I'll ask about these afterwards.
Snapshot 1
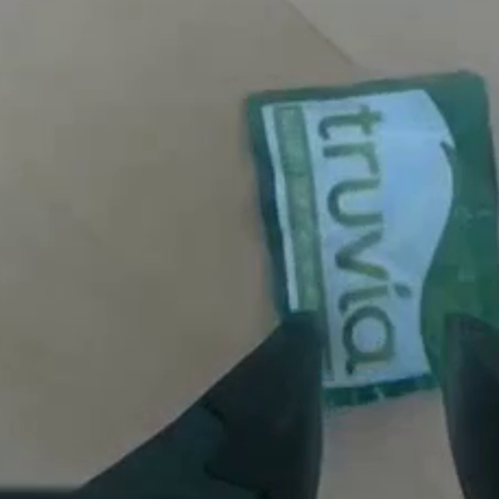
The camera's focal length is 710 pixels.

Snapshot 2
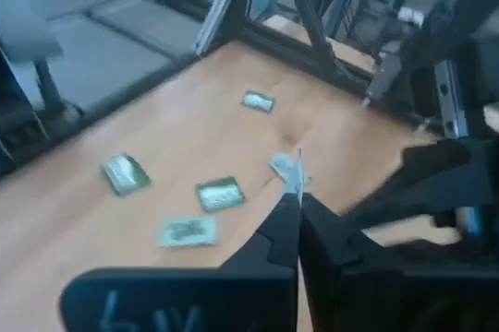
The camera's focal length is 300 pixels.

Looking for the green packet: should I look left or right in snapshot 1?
Right.
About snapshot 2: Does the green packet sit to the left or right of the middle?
Left.
